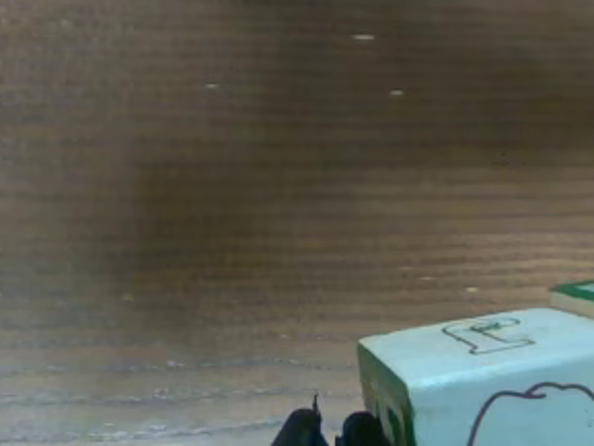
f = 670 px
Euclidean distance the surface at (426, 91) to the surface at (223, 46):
0.056 m
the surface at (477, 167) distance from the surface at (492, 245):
0.022 m
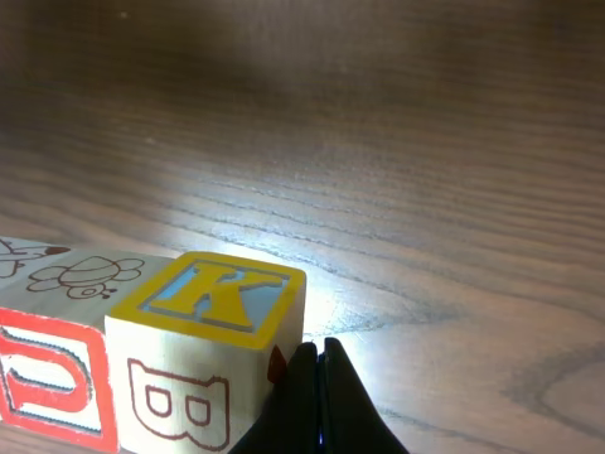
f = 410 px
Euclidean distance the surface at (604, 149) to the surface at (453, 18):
0.086 m
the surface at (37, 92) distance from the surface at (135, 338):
0.188 m
